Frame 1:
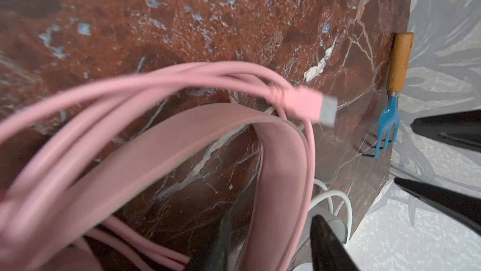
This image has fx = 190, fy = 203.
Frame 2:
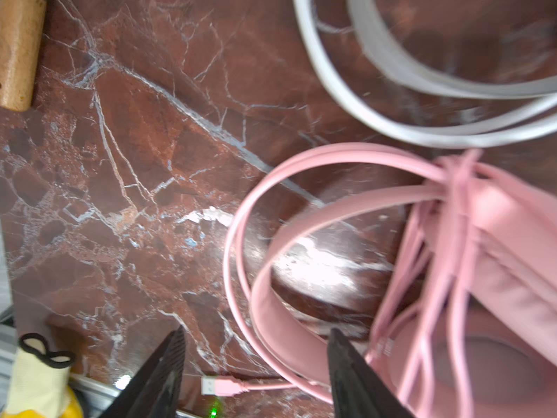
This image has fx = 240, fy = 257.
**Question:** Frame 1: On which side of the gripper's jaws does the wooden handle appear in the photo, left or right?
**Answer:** right

